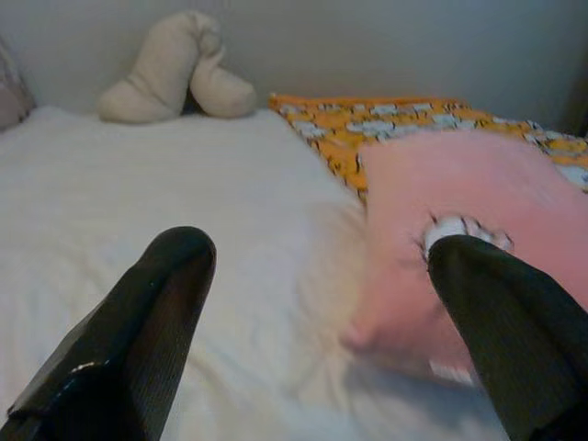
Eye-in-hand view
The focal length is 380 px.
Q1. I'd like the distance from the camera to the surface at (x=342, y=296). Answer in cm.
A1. The photo places the surface at (x=342, y=296) at a depth of 44.4 cm.

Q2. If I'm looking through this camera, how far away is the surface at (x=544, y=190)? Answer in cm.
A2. The estimated depth of the surface at (x=544, y=190) from the camera is 38.2 cm.

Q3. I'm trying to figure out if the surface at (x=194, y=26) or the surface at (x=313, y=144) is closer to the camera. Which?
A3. Depth-wise, of the surface at (x=194, y=26) and the surface at (x=313, y=144), the nearer is the surface at (x=313, y=144).

